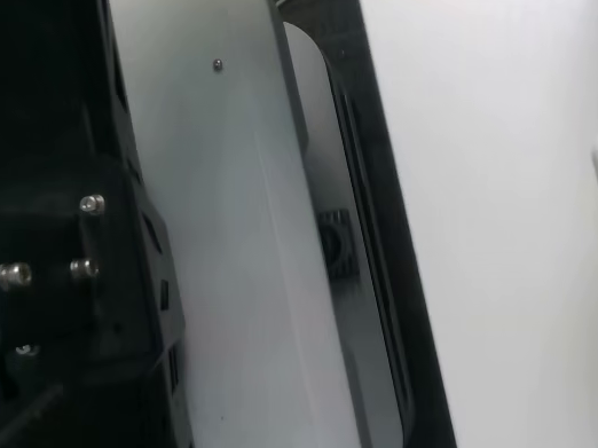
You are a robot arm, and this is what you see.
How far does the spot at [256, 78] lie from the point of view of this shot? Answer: 19.8 inches
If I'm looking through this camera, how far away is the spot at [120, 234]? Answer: 11.2 inches
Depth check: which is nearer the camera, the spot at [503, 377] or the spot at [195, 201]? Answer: The spot at [503, 377]
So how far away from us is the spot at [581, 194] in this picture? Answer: 11.6 inches
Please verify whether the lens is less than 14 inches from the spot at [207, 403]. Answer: No
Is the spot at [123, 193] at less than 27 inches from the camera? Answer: Yes
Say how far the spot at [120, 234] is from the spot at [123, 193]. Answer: 0.7 inches
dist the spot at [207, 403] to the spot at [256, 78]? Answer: 9.3 inches
